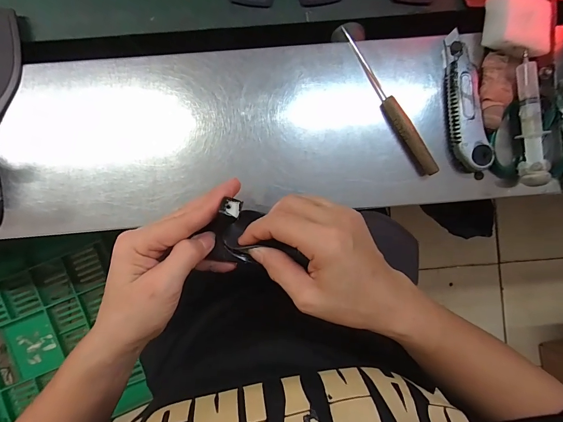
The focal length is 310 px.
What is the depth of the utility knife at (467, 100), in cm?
36.3
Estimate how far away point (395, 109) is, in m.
0.353
